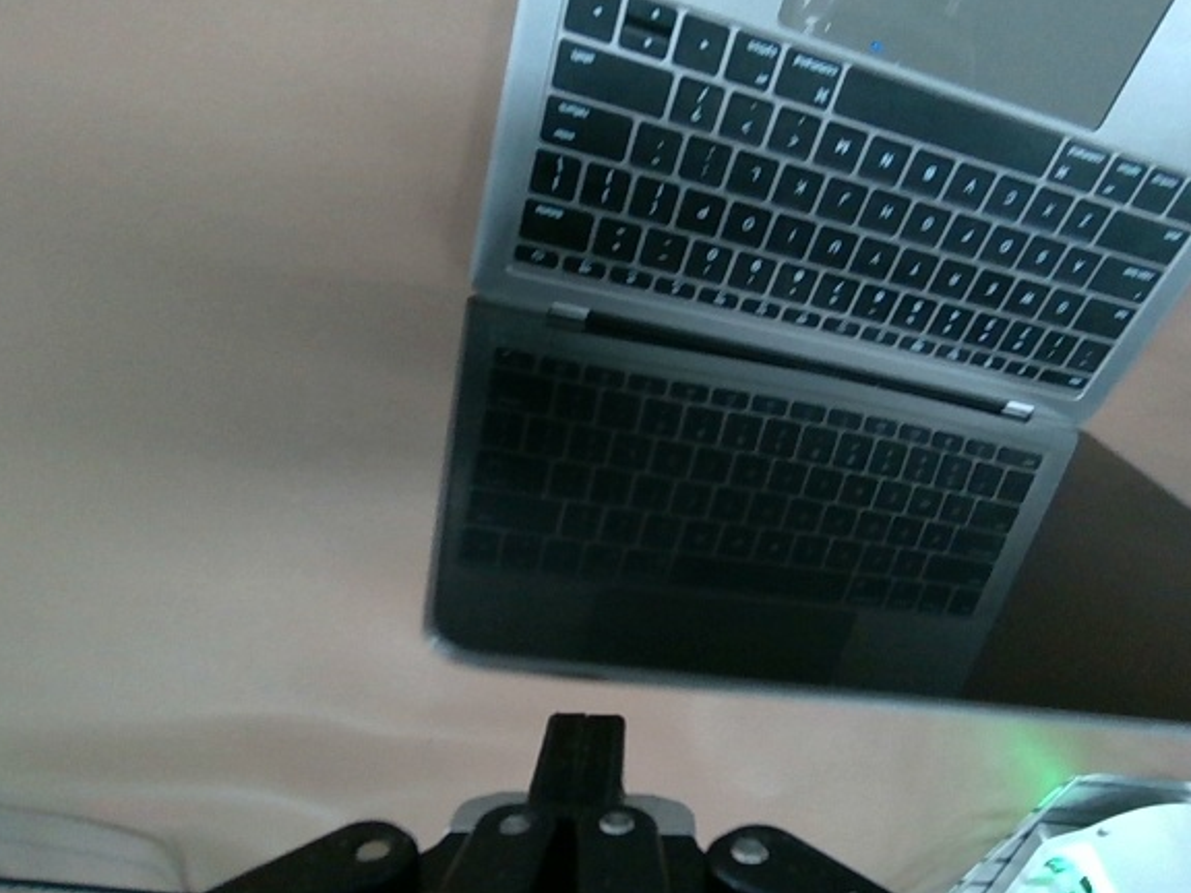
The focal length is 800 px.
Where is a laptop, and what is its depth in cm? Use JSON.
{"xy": [838, 228], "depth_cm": 31.6}
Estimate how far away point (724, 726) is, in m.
0.51
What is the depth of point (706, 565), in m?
0.20
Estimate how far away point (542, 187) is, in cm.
29.3
